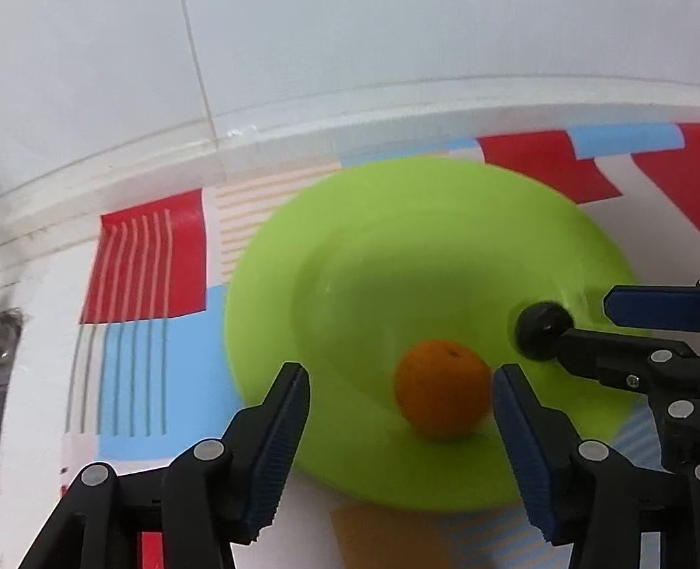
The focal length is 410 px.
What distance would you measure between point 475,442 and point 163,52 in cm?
27.9

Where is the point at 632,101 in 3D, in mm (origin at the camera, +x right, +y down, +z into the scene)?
(256, -169, 283)

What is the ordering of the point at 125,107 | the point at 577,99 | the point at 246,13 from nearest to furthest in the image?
1. the point at 246,13
2. the point at 125,107
3. the point at 577,99

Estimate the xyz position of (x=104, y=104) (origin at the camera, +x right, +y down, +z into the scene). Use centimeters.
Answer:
(-17.3, -11.9, 22.6)

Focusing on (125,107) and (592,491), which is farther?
(125,107)

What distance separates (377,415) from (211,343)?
9.9cm

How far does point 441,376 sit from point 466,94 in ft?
0.74

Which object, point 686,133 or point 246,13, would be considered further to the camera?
point 686,133

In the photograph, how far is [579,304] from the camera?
19.4cm

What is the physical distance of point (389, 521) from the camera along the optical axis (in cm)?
14.8

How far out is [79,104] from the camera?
0.22m

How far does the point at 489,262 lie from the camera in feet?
0.73

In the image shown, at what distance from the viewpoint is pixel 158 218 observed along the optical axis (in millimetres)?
264

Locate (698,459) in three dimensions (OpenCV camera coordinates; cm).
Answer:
(7.9, 4.3, 6.3)

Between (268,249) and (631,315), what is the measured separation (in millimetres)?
188

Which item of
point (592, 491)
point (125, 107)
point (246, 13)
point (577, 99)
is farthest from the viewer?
point (577, 99)

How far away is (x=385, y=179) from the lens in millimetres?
260

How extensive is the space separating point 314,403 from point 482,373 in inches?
2.86

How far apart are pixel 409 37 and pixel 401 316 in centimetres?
18.5

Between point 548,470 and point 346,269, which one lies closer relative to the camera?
point 548,470

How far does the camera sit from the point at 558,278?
20.8cm

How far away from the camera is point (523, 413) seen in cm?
8.8

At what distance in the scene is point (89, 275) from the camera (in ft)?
0.78
